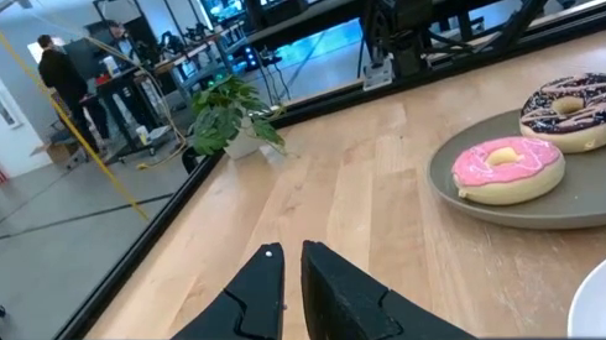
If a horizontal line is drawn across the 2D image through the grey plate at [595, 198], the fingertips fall below it.
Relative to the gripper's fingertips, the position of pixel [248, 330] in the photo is lower.
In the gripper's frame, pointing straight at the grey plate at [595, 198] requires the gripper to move down.
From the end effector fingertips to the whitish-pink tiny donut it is 31.6 cm.
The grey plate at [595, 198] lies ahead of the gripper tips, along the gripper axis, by 19.0 cm.
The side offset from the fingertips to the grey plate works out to 25.8 cm to the right.
